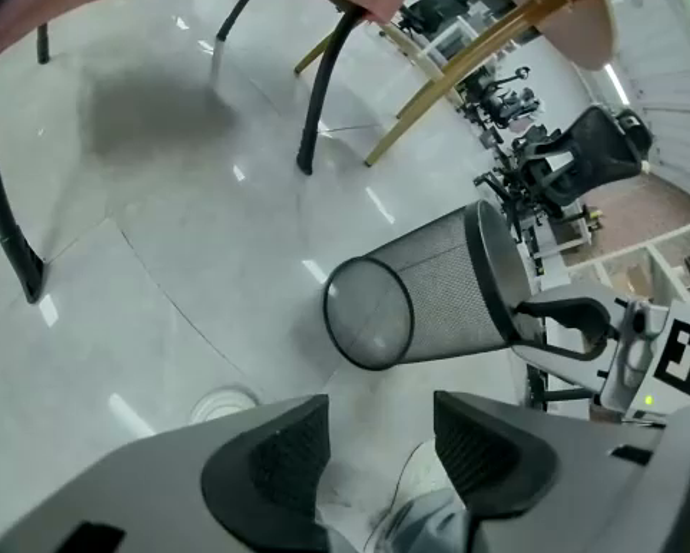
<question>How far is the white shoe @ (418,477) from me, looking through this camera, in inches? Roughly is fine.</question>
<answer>13 inches</answer>
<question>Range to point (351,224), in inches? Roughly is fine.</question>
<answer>19 inches</answer>
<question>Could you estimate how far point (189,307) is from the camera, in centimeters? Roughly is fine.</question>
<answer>27 centimeters</answer>
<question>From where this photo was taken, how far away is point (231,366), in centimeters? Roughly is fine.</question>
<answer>27 centimeters</answer>
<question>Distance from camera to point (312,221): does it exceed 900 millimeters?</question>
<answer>No</answer>
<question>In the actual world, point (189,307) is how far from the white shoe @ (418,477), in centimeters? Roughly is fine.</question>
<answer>52 centimeters</answer>
